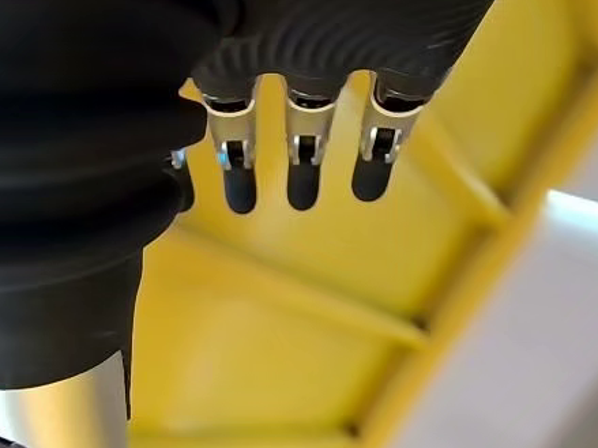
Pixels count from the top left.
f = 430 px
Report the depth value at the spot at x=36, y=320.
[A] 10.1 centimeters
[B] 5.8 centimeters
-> [B] 5.8 centimeters
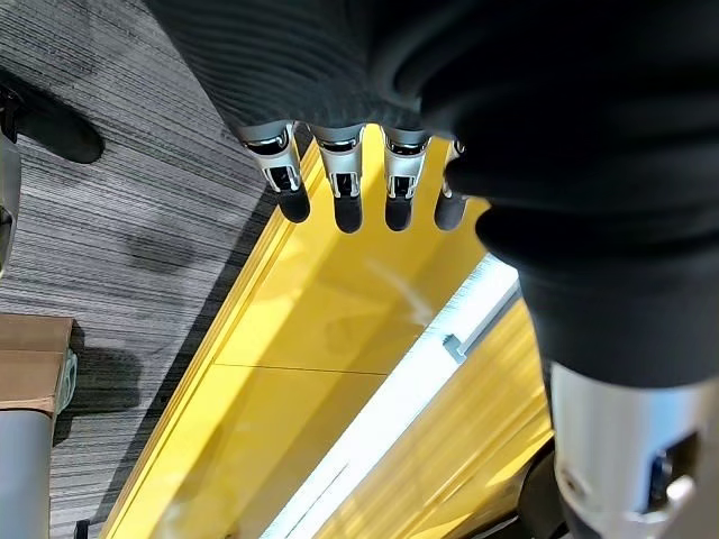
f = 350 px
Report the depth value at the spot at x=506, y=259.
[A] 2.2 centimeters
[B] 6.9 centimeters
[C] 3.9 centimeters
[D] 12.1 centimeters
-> [B] 6.9 centimeters
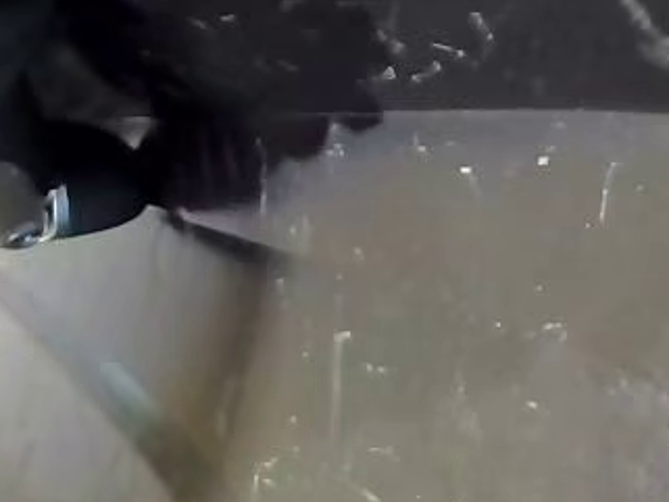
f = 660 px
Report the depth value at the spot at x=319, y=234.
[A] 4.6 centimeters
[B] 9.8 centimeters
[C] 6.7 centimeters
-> [B] 9.8 centimeters
